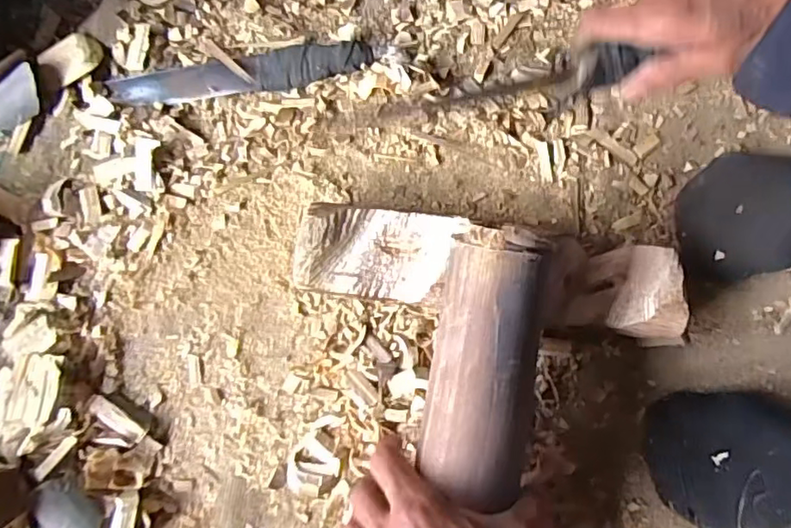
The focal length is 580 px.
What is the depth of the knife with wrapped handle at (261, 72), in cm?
53.8
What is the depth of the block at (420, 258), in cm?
48.3
